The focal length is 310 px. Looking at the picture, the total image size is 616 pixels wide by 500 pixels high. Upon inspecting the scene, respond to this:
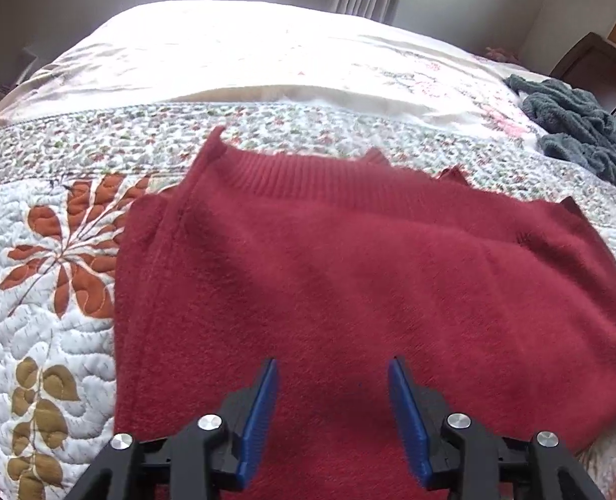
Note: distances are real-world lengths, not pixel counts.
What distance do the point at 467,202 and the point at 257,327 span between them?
256mm

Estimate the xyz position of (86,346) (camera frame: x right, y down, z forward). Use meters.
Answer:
(-0.135, 0.053, 0.143)

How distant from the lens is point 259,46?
55.0 cm

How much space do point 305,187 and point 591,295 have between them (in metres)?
0.33

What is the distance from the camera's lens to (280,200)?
0.766 ft

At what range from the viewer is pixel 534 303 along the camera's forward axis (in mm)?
210

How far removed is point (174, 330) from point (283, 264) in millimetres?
78

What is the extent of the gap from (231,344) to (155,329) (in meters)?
0.04

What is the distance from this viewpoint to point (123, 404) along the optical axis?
113 mm

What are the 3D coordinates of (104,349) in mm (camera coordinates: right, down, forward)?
(-122, 54, 147)

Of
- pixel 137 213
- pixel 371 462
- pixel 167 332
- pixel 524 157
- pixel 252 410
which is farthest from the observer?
pixel 524 157

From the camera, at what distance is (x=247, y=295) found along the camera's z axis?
0.17 metres

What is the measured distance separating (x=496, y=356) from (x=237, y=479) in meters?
0.18

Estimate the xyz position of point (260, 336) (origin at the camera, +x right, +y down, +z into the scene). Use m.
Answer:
(-0.026, 0.046, 0.161)

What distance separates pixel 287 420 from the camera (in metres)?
0.13

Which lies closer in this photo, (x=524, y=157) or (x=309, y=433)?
(x=309, y=433)

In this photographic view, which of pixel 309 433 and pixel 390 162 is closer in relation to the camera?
pixel 309 433

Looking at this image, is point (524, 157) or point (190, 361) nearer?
point (190, 361)

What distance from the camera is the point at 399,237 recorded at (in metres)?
0.23

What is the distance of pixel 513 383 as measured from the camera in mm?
157

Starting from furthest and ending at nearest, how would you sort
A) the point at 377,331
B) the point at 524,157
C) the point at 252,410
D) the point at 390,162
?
the point at 524,157 > the point at 390,162 > the point at 377,331 > the point at 252,410

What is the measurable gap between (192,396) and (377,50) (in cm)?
84.2

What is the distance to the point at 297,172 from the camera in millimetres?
257
